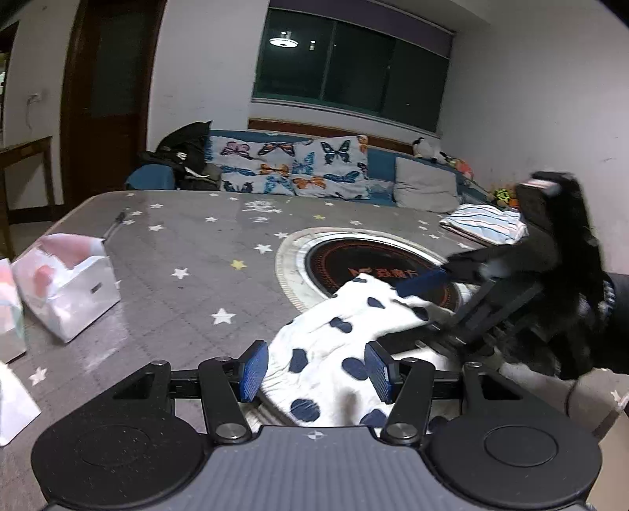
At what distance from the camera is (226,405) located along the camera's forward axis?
0.07m

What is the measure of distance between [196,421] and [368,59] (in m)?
3.25

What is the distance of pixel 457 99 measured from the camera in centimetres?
247.8

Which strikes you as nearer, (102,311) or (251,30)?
(102,311)

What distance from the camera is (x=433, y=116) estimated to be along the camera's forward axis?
281.7cm

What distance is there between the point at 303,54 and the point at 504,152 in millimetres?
2074

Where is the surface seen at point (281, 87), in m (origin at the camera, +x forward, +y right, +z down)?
(2.384, -0.343, -1.813)

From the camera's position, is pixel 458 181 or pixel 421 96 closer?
pixel 458 181

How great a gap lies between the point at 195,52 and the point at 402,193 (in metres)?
1.93

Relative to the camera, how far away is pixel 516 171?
1.92 meters

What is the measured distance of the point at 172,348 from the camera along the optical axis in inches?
9.07

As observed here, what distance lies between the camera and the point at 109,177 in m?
1.91

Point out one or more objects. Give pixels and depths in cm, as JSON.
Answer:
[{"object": "dotted cloth", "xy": [334, 354], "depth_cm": 20.6}]

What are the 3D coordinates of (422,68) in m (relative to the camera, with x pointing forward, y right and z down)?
(2.489, 1.166, -2.291)

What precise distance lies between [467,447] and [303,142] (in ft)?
6.86

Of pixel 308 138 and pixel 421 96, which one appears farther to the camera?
pixel 421 96

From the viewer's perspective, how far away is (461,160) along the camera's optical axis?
2.41 meters

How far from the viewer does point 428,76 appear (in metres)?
2.55
